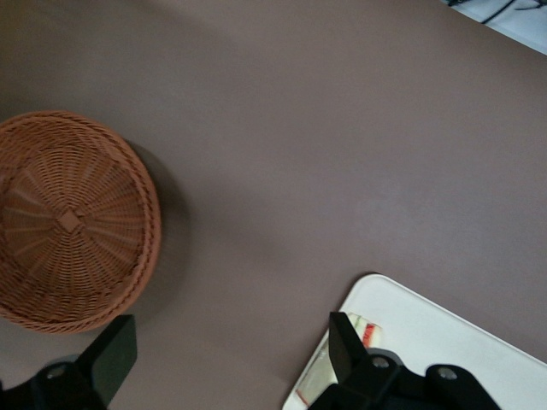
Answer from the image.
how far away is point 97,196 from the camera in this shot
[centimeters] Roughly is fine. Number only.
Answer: 46
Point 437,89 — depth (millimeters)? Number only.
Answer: 439
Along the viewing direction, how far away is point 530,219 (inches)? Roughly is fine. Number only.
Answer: 17
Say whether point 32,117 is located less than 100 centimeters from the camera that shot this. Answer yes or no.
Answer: Yes.
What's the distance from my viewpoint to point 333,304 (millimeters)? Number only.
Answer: 465
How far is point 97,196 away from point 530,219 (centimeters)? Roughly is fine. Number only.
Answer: 59
